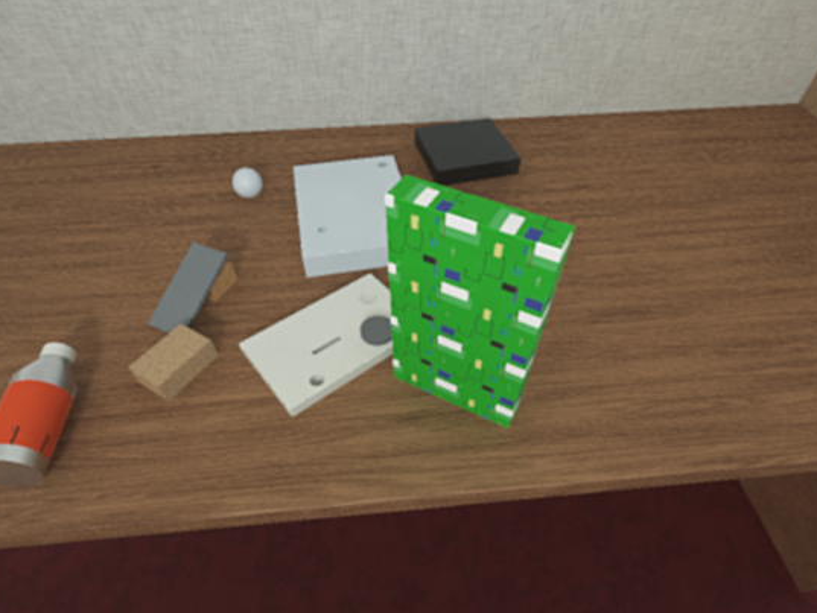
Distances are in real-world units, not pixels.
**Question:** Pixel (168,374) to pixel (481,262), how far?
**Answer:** 35.0 centimetres

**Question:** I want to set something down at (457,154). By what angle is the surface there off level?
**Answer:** 0 deg

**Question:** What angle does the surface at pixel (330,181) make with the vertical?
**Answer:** 90 deg

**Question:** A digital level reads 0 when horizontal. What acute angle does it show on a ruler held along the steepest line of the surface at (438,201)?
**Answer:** 1 deg

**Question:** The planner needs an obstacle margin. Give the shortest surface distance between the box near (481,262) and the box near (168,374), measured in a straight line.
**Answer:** 20.4 centimetres

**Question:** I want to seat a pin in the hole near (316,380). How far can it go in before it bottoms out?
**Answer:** 1.2 centimetres

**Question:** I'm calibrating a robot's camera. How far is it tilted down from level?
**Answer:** 46 deg

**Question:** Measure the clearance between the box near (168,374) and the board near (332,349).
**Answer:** 2.7 centimetres

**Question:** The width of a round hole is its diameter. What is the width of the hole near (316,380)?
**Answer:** 1.6 centimetres

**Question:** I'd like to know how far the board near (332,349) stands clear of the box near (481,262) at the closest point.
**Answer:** 1.6 centimetres

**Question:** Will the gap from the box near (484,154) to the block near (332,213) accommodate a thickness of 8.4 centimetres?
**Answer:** Nope

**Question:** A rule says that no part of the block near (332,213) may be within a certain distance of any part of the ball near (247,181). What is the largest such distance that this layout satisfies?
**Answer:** 5.1 centimetres

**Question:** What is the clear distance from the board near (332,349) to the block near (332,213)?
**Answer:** 2.5 centimetres

